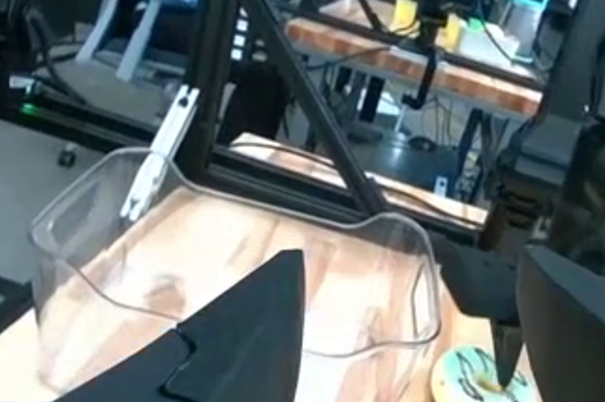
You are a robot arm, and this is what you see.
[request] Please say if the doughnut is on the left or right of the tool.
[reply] right
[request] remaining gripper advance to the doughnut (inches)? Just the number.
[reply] 10.8
